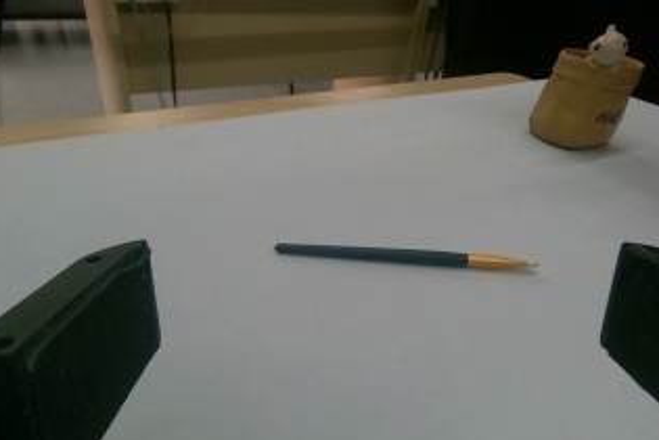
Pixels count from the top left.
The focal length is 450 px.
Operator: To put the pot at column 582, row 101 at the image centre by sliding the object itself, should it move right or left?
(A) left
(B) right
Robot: A
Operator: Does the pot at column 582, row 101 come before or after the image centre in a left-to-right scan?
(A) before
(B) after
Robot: B
